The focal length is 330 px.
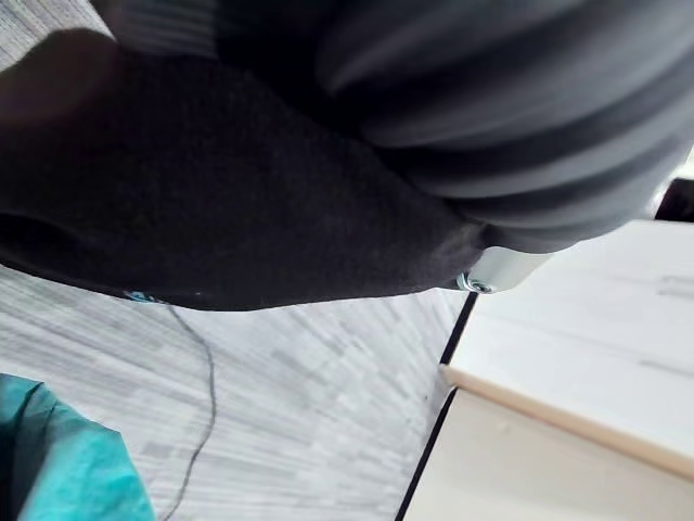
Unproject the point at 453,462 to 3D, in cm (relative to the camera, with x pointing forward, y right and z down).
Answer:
(209.2, 62.4, 122.1)

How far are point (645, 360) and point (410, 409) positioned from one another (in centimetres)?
118.7

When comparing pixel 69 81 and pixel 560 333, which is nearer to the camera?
pixel 69 81

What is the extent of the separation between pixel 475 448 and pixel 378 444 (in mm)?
871

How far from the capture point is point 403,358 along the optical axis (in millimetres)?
1616

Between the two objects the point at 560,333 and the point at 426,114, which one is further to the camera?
the point at 560,333

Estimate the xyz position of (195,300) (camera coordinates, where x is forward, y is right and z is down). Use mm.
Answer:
(136, -66, 12)

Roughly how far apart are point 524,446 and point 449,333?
2.549ft

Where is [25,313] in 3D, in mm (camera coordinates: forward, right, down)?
(515, -523, 66)

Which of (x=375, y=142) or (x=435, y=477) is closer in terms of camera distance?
(x=375, y=142)

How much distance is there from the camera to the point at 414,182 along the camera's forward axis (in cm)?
7.8

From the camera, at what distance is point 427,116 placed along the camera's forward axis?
63mm

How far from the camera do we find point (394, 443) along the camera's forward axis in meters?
1.72

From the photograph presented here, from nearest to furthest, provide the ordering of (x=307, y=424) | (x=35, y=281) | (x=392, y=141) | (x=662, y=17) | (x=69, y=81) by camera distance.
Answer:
(x=662, y=17) → (x=392, y=141) → (x=69, y=81) → (x=35, y=281) → (x=307, y=424)

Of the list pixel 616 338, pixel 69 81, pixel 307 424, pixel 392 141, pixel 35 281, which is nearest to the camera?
pixel 392 141

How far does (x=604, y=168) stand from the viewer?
0.07 meters

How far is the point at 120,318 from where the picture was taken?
0.64 meters

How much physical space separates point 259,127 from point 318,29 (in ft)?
0.07

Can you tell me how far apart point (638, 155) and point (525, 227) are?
0.96 inches

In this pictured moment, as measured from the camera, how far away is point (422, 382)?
1868 mm

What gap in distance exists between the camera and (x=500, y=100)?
0.06m

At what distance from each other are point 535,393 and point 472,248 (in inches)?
79.40

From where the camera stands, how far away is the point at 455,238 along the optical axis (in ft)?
0.30
